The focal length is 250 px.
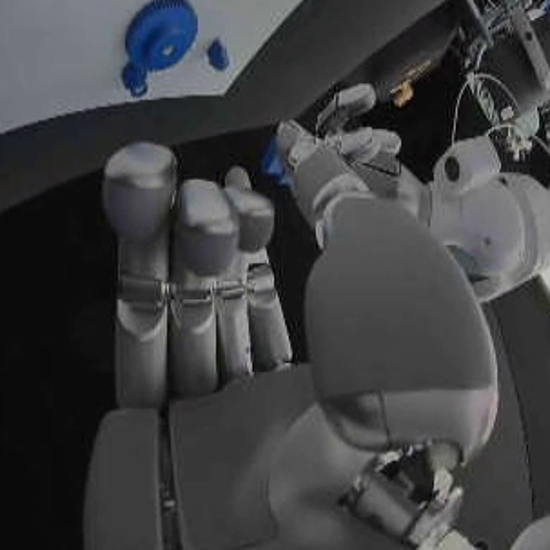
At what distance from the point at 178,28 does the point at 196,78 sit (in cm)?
10.4

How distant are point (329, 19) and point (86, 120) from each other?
330mm

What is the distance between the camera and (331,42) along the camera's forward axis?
0.336m

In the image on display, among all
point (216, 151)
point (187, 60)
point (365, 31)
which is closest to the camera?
point (187, 60)

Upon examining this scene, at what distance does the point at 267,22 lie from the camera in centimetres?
20.9

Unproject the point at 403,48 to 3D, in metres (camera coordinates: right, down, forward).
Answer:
(0.669, -0.927, 0.919)

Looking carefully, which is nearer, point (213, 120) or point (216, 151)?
point (213, 120)

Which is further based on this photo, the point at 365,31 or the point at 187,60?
the point at 365,31

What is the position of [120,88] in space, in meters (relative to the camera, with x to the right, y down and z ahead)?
(-0.144, -0.128, 0.169)

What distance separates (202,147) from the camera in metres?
0.822

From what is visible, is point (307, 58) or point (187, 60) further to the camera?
point (307, 58)

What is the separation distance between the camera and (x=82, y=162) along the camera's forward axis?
0.226 meters

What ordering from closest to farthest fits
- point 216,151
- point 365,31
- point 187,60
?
point 187,60 < point 365,31 < point 216,151

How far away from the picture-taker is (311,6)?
21.6 centimetres

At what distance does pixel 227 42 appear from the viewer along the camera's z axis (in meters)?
0.205

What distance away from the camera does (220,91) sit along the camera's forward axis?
0.958 feet

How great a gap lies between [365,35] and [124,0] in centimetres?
46.1

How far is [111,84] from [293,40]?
0.811ft

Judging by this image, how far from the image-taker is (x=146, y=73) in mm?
162

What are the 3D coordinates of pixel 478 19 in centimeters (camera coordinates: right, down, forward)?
(87.3, -84.3, 56.1)

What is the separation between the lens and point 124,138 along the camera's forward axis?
9.91 inches

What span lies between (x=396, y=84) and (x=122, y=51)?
1647 millimetres

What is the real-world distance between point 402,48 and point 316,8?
113.5 cm
